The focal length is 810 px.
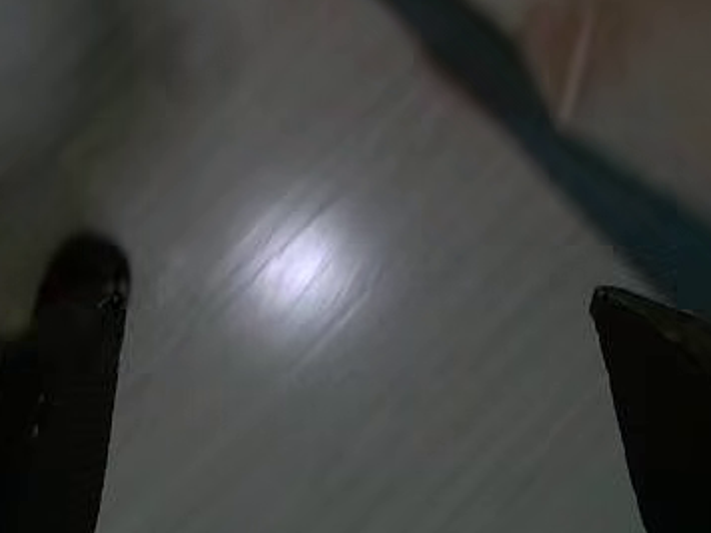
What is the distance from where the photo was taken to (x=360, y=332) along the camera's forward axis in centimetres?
68.6

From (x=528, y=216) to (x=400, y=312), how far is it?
0.135m

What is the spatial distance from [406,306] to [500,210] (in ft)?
0.371

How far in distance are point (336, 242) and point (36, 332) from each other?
57.8 centimetres

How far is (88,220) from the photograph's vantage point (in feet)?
2.072

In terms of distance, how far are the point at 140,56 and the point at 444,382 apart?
0.370m

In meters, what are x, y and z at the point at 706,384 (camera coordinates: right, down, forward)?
(0.035, 0.012, 0.086)

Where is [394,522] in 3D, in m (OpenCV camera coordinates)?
(0.032, 0.217, 0.714)

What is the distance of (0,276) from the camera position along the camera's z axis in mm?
632

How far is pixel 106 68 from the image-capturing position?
614 millimetres

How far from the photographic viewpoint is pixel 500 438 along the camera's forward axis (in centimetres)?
72.6

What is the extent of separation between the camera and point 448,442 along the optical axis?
71.8 centimetres

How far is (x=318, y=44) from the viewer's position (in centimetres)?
63.8

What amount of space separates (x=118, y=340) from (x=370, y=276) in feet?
1.854

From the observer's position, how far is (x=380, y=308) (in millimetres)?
686

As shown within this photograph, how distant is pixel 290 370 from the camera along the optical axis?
0.680m

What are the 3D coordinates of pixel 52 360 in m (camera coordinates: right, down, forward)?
(-0.033, 0.010, 0.086)

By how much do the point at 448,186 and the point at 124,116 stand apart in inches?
10.65
